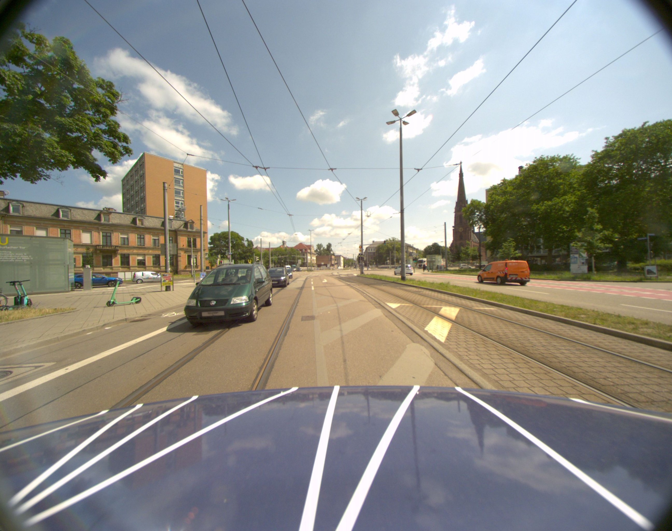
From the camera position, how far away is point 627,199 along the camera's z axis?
2719 centimetres

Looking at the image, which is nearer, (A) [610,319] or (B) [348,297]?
(A) [610,319]

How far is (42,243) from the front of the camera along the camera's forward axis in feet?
55.4

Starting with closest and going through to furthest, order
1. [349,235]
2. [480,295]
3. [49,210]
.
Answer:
[480,295] → [349,235] → [49,210]

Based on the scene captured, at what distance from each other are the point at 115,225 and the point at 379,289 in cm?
5731

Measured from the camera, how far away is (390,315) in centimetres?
762

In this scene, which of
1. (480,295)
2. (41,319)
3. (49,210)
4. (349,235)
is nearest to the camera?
(41,319)

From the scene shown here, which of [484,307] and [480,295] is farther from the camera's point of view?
[480,295]

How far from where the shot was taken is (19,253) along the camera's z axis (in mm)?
16231

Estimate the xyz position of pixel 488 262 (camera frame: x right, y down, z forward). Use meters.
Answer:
(43.26, -1.50, 67.75)

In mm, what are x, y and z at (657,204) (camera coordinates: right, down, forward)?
(38061, -7585, 28029)

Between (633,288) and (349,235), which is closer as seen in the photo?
(633,288)

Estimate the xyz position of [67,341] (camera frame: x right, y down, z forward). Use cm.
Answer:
(-659, 177, 576)

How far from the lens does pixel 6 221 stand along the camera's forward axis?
123 feet

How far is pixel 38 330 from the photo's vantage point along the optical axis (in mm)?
6724

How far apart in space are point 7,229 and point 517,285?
228 ft

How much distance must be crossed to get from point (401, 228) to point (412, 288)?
6.30 metres

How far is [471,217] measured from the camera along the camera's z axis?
2043 inches

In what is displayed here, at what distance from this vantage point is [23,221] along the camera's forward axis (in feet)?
127

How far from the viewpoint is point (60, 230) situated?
4185cm

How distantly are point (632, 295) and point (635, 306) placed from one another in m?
5.00

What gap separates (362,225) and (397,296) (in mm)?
31796

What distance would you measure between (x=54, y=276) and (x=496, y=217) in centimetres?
6328
